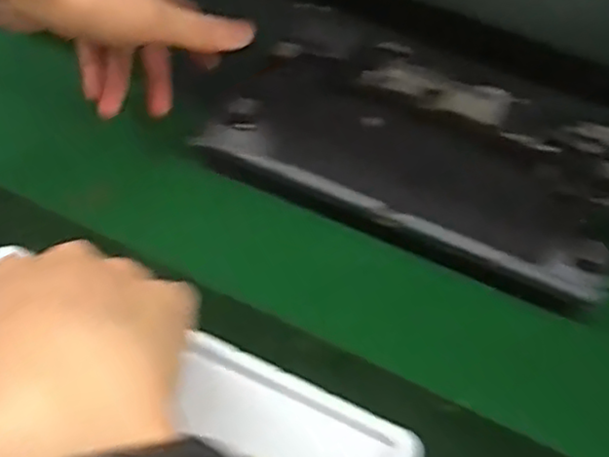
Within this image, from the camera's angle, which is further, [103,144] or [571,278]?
[103,144]

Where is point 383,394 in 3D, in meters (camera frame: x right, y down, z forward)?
(0.042, 0.088, 0.372)

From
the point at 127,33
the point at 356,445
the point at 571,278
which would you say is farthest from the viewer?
the point at 571,278

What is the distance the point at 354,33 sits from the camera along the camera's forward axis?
0.521 metres

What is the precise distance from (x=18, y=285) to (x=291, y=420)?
0.481 feet

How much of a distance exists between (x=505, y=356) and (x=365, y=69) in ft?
0.804

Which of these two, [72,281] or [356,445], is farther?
[356,445]

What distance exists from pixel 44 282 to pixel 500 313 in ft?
1.320

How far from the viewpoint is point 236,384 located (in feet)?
1.092

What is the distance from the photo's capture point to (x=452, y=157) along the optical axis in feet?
1.517

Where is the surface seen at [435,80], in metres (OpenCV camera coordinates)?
(0.092, -0.105, 0.502)

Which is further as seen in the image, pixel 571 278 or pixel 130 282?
pixel 571 278

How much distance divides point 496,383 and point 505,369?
0.041 feet

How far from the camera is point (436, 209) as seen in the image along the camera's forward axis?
43.6 centimetres

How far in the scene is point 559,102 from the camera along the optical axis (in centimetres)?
50.0

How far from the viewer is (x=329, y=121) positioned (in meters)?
0.468

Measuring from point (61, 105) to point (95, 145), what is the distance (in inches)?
1.45

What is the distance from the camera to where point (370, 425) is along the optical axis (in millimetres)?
330

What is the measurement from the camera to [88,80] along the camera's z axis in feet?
1.431

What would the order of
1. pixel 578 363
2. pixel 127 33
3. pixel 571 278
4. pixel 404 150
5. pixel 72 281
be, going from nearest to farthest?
pixel 72 281 → pixel 127 33 → pixel 571 278 → pixel 404 150 → pixel 578 363

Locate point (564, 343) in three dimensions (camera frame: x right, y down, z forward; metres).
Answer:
(0.194, 0.086, 0.533)

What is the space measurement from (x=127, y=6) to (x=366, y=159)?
0.591ft

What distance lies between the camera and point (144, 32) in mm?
360
